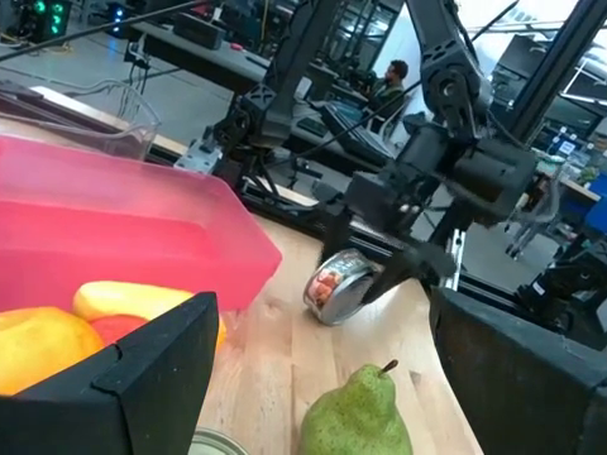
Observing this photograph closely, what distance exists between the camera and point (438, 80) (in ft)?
1.380

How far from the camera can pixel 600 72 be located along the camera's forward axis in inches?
179.36

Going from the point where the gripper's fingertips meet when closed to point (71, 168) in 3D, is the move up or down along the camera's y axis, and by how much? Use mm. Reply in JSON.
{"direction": "up", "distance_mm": 82}

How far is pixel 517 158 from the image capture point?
396mm

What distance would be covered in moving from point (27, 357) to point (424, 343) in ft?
1.501

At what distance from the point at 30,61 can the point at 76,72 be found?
363 mm

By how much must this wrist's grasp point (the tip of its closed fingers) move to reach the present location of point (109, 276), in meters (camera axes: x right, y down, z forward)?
(-0.154, 0.017, 0.196)

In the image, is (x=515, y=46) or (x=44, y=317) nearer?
(x=44, y=317)

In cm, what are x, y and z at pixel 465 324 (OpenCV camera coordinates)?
(3.5, 2.1, 9.0)

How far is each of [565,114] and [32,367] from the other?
5707 mm

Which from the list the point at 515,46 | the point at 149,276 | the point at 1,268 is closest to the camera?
the point at 1,268

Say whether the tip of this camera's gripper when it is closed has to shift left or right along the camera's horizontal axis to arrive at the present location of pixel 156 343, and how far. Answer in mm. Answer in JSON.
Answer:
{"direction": "left", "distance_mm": 32}

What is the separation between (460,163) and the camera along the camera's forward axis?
0.420 meters

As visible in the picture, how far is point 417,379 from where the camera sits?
445 mm

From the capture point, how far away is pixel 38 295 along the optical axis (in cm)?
28.8

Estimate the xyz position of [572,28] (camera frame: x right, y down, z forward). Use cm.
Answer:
(35.3, -26.2, 55.3)

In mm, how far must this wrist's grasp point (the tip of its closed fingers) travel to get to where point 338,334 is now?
361

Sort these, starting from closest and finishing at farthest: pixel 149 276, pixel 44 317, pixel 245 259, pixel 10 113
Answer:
1. pixel 44 317
2. pixel 149 276
3. pixel 245 259
4. pixel 10 113

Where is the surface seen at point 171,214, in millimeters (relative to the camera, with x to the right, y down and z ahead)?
(-166, -17, 505)

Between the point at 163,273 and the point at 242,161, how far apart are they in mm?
327

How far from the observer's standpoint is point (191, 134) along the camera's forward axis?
3.405 metres

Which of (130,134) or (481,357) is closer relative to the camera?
(481,357)

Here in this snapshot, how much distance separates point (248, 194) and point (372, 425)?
0.446 m

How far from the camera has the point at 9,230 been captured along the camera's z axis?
0.363 metres

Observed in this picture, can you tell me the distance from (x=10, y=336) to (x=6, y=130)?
1.596ft

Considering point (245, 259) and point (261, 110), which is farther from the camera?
point (261, 110)

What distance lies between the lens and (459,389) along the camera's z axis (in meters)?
0.093
